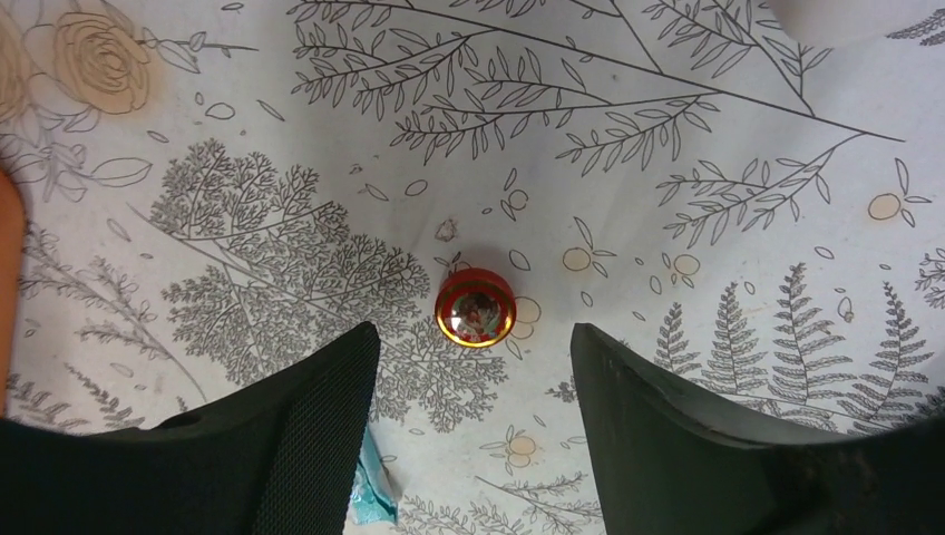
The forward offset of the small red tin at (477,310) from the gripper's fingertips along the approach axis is 0.6 cm.
